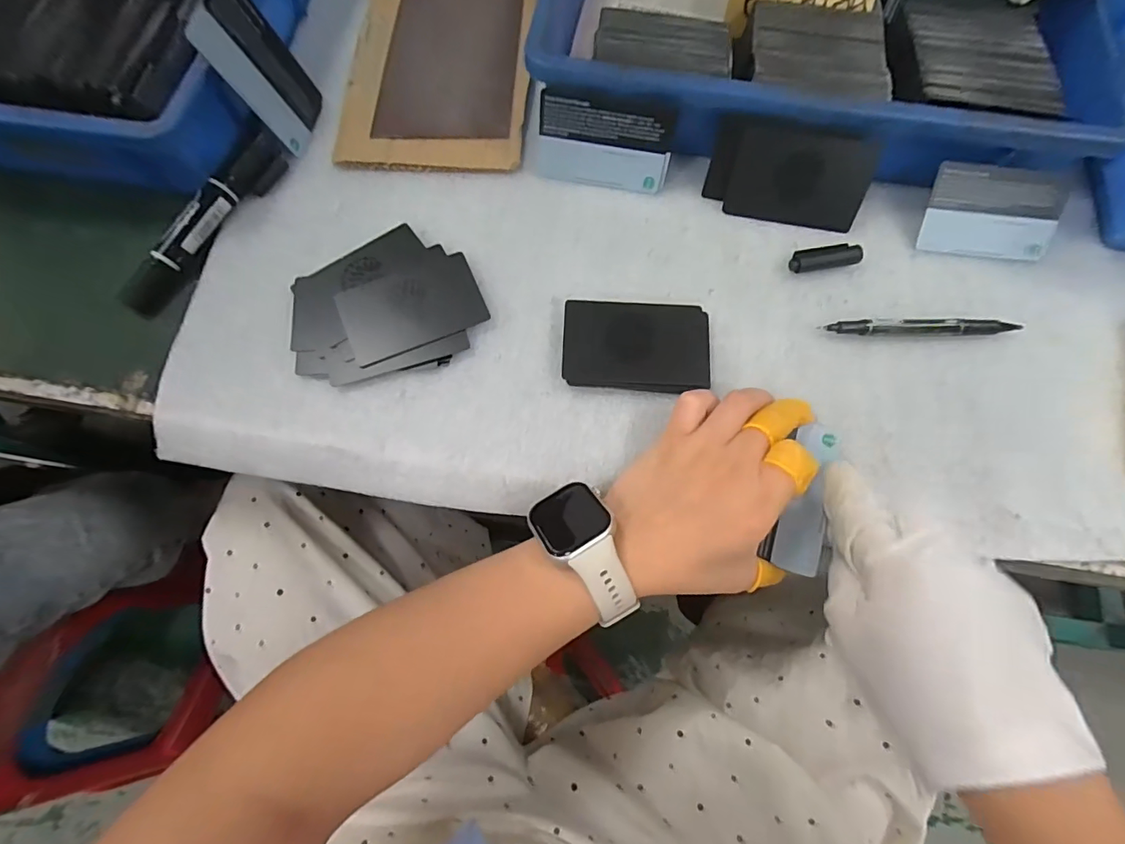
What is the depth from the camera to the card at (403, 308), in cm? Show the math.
Edges: (346, 335), (476, 281)
Physical size parallel to the image plane ≈ 8.7 cm
Apparent size = √((476 − 346)² + (335 − 281)²) = 141 px
Focal length ≈ 500 px
Distance = focal length × physical size ÷ apparent size = 500 × 8.7 ÷ 141 = 30.9 cm
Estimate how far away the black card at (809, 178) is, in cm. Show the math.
Edges: (732, 166), (868, 188)
Physical size parallel to the image plane ≈ 8.9 cm
Apparent size = √((868 − 732)² + (188 − 166)²) = 138 px
Distance = focal length × physical size ÷ apparent size = 500 × 8.9 ÷ 138 = 32.2 cm
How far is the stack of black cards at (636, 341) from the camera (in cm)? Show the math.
Edges: (562, 344), (710, 350)
Physical size parallel to the image plane ≈ 9.0 cm
Apparent size = √((710 − 562)² + (350 − 344)²) = 148 px
Distance = focal length × physical size ÷ apparent size = 500 × 9.0 ÷ 148 = 30.4 cm
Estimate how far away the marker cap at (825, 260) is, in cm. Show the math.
Edges: (788, 263), (863, 252)
Physical size parallel to the image plane ≈ 5.0 cm
Apparent size = √((863 − 788)² + (263 − 252)²) = 76 px
Distance = focal length × physical size ÷ apparent size = 500 × 5.0 ÷ 76 = 32.9 cm
